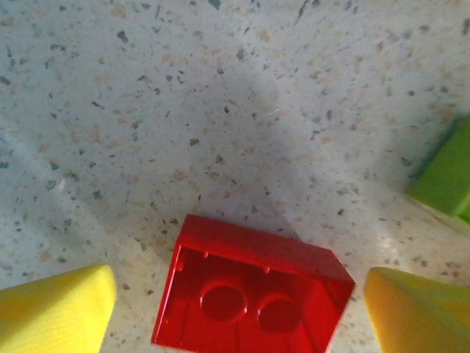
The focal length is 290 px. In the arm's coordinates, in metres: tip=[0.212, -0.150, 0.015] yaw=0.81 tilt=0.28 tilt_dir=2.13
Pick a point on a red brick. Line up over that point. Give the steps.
Red brick: at (250, 294)
Going straight down, the gripper lands at: (238, 281)
Gap right in the picture ≈ 0.002 m
Gap up in the picture ≈ 0.003 m
Picture right, in the arm's axes = (cos(yaw), sin(yaw)) = (cos(0.81), sin(0.81)) = (0.689, 0.724)
Picture up, in the arm's axes = (-sin(yaw), cos(yaw)) = (-0.724, 0.689)
Move = gap right * picture right + gap up * picture up = 0.002 * (0.689, 0.724) + 0.003 * (-0.724, 0.689) = (-0.001, 0.004) m
Goal = tip + move = (0.212, -0.150) + (-0.001, 0.004) = (0.211, -0.146) m
Distance to move = sqrt((-0.001)^2 + 0.004^2) = 0.004 m
Lined up to begin with (within 0.02 m)? 0.004 < 0.02, so yes
